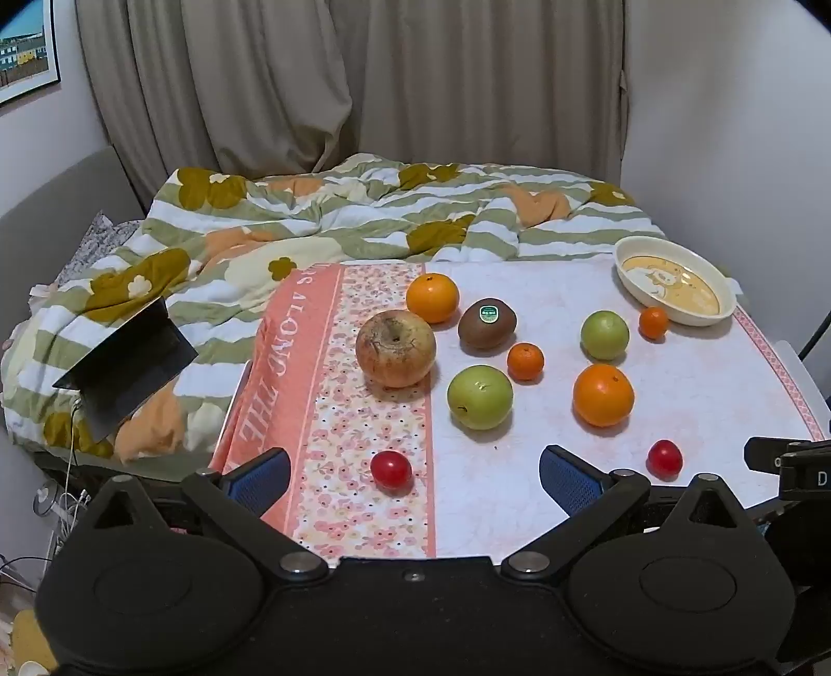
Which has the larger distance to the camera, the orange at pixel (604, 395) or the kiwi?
the kiwi
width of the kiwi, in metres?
0.059 m
